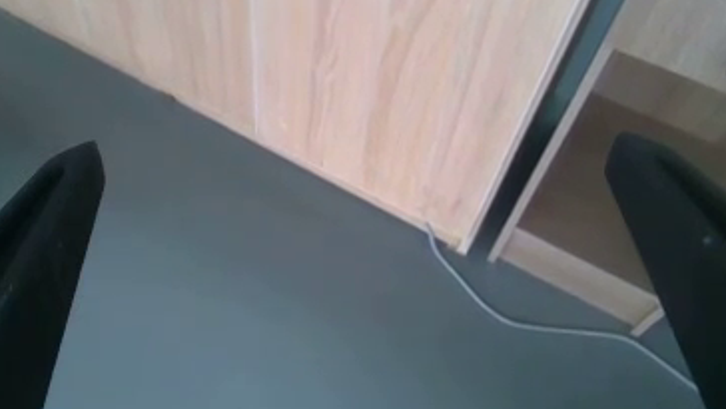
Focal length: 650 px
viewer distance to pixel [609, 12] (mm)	823
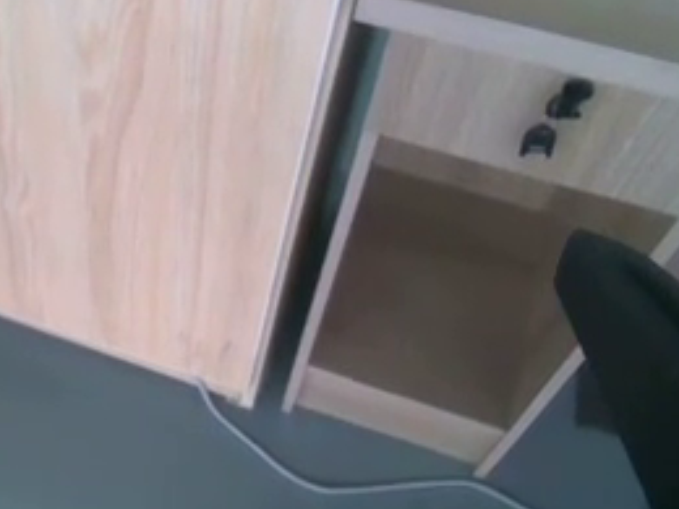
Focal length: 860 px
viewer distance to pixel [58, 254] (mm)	974
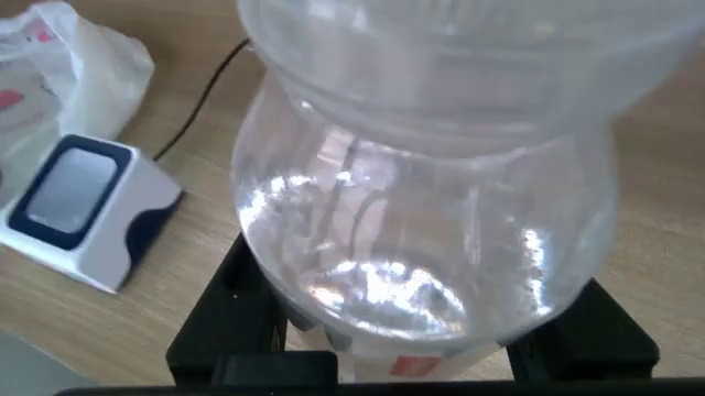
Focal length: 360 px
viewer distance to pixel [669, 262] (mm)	245
